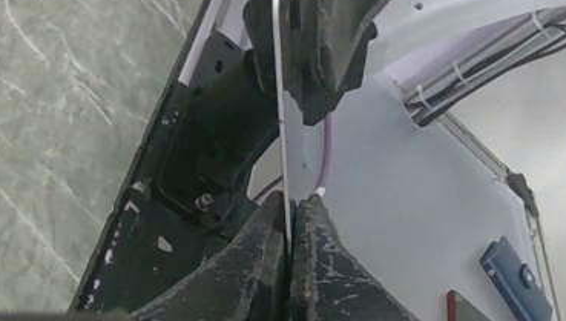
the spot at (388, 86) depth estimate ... 0.817 metres
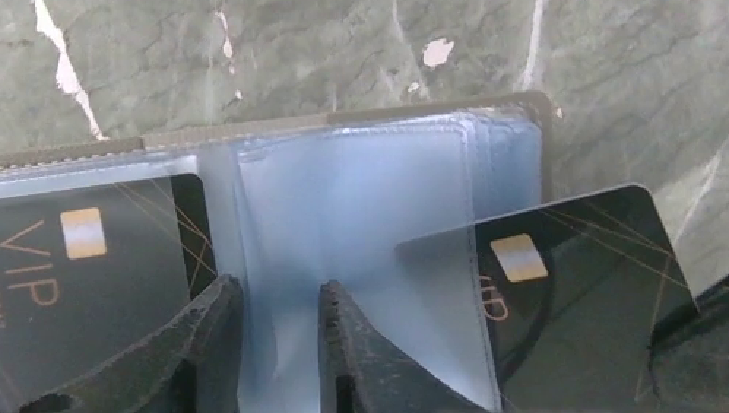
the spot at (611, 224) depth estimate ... 0.128 metres
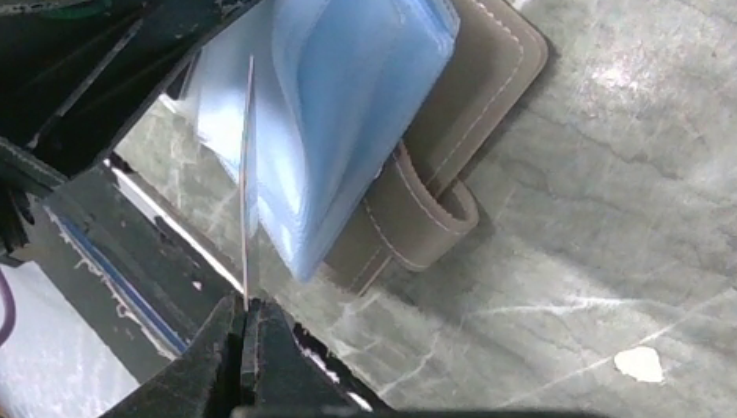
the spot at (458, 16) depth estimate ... 0.159 metres
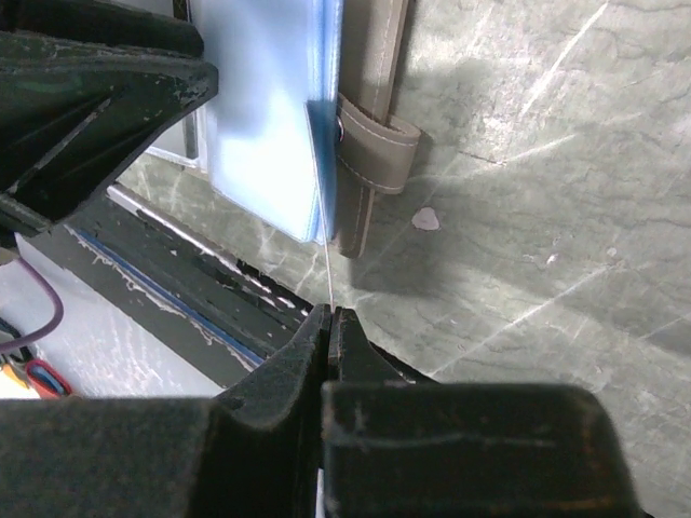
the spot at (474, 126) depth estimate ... 0.139 metres
